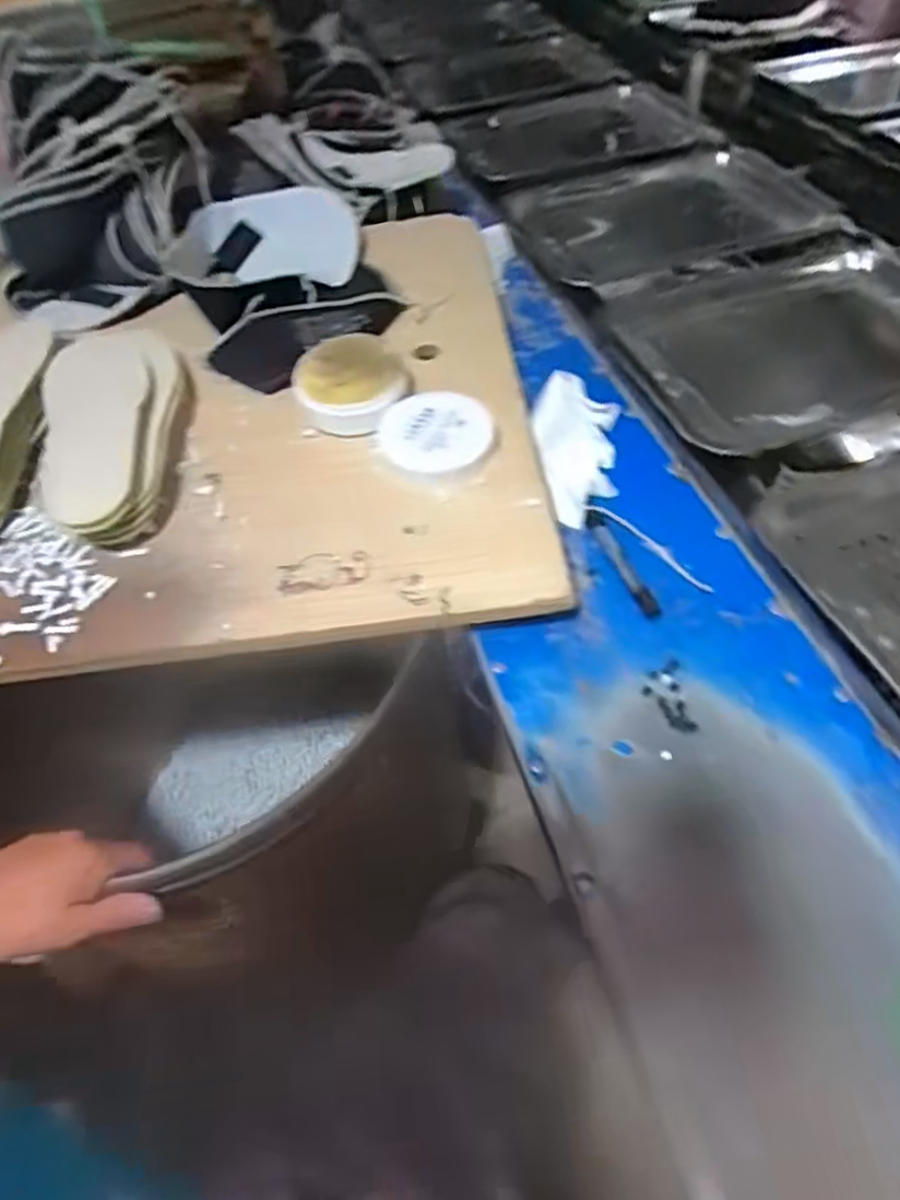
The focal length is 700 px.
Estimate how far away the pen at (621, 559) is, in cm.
59.5
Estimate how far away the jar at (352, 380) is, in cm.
65.3
